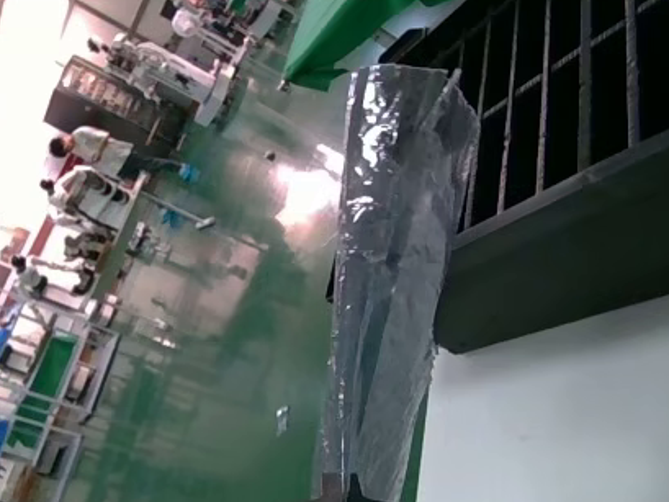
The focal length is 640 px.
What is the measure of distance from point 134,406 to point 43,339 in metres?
1.629

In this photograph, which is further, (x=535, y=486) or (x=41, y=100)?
(x=41, y=100)

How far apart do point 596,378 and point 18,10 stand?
26.731 ft

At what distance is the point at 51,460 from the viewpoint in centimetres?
582.3

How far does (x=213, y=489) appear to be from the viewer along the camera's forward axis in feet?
9.897

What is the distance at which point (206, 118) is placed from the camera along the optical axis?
6251 mm

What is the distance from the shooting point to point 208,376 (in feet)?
12.215

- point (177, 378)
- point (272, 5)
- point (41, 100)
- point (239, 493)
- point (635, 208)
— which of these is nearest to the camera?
point (635, 208)

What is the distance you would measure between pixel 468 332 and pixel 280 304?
2671mm

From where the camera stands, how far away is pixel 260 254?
3.837 meters

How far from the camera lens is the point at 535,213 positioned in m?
0.438

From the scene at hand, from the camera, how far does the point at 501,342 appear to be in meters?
0.627

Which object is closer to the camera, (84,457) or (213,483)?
(213,483)

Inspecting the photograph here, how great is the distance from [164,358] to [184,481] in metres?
1.483

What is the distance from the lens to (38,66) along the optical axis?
7427mm

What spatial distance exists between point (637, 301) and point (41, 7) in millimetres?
7998

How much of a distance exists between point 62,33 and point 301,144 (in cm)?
477.7

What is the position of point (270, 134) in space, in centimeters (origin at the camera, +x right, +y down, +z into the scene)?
(-46.9, -85.0, 471.8)

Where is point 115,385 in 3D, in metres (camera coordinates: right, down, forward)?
(-1.993, 1.221, 5.761)

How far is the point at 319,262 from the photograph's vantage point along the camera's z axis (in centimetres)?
307.0

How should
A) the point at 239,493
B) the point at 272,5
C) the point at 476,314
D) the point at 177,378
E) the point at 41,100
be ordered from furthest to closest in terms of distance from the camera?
the point at 41,100
the point at 272,5
the point at 177,378
the point at 239,493
the point at 476,314

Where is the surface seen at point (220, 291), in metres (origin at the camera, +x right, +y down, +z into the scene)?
(-0.758, 0.272, 4.236)

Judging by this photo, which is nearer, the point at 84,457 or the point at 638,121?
the point at 638,121
